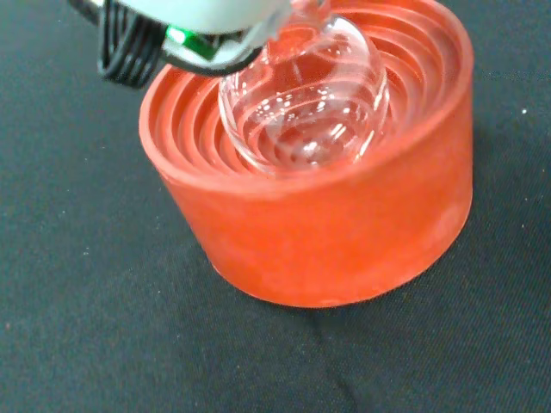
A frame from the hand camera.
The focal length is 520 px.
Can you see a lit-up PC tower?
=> Nope.
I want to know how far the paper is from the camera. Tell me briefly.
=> I don't see the paper anywhere in the frame.
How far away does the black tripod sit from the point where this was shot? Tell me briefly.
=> There isn't a black tripod in this view.
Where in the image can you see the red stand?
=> (318,224)
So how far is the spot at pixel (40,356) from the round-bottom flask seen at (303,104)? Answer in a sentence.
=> Taking depth into account, the spot at pixel (40,356) and the round-bottom flask seen at (303,104) are 11.6 cm apart.
